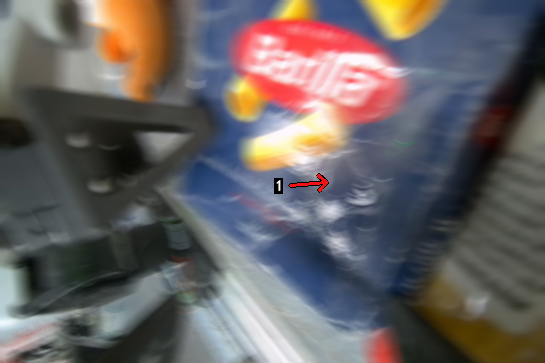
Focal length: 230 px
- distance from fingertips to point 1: 2 inches
